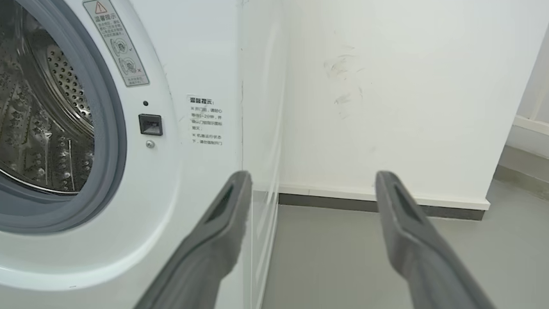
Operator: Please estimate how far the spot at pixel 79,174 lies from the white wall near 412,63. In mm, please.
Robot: About 860 mm.
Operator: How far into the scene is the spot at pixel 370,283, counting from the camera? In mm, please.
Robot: About 770 mm.
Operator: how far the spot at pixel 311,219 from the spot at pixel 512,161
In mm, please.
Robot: About 1018 mm.
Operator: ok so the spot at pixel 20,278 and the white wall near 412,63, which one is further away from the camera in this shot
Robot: The white wall near 412,63.
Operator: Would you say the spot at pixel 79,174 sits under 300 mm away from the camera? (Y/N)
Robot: N.
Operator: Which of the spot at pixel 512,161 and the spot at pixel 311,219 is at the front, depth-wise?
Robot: The spot at pixel 311,219.
